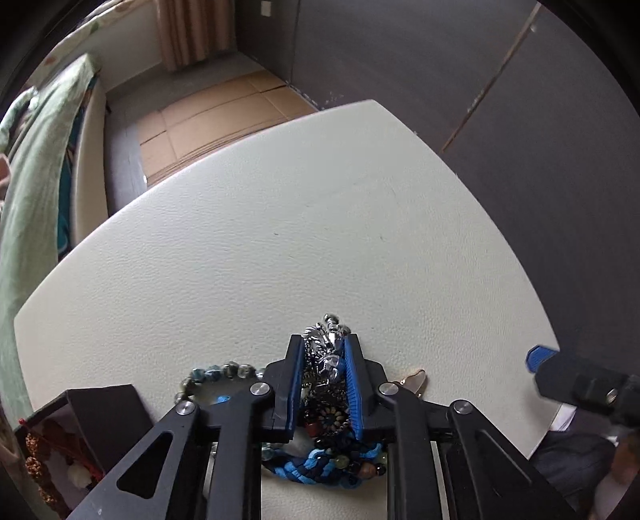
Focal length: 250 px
<question>how far is the spot at column 121, row 256 from the spot at column 445, row 255 in real life
[metres]</question>
<answer>0.218</answer>
<question>The butterfly brooch near column 414, row 380 — depth (metres)?</question>
<answer>0.124</answer>
<question>Distance, the butterfly brooch near column 414, row 380 to the white table near column 280, row 224 (metres)?</question>
<answer>0.120</answer>
<question>How far is the white table near column 280, row 224 from where the picture was taken (metres)?</question>
<answer>0.143</answer>
